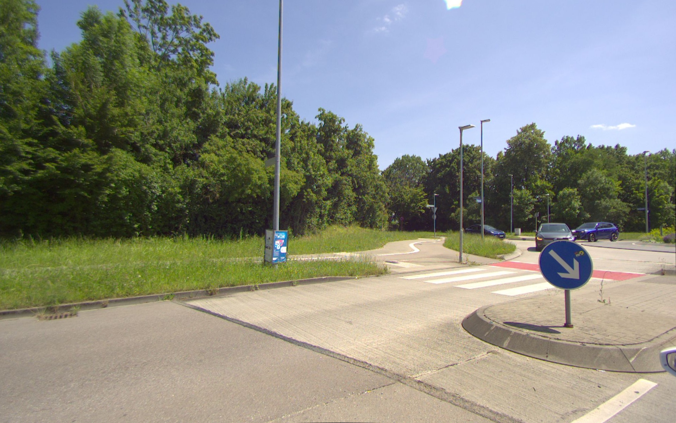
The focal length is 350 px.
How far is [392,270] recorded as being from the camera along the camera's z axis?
36.0 feet

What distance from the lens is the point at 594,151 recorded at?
55.8 meters

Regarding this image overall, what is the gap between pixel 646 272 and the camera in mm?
9590

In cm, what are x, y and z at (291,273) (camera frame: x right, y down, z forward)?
(-129, 150, 914)

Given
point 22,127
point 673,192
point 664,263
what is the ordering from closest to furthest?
point 664,263 → point 22,127 → point 673,192

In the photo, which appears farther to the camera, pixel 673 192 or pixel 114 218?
pixel 673 192

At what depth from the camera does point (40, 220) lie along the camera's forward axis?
14688 millimetres

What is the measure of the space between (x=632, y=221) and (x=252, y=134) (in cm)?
6591

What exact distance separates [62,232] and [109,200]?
8.30 feet

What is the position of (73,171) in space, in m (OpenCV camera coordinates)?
(-10.62, -1.62, 13.75)

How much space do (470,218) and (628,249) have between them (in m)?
47.6

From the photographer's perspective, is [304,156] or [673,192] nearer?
[304,156]

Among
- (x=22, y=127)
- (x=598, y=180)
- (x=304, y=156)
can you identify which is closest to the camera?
(x=22, y=127)

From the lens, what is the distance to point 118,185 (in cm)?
1483

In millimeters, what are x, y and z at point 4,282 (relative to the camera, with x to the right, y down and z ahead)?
(-6406, 1245, 6616)

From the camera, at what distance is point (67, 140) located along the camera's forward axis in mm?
14025

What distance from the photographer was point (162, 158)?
17716 millimetres

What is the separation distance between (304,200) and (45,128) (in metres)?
11.8

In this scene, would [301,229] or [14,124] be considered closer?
[14,124]

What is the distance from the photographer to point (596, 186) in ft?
185

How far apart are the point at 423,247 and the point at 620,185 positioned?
2358 inches

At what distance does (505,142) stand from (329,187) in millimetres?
50141

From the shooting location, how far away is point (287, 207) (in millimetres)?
21669
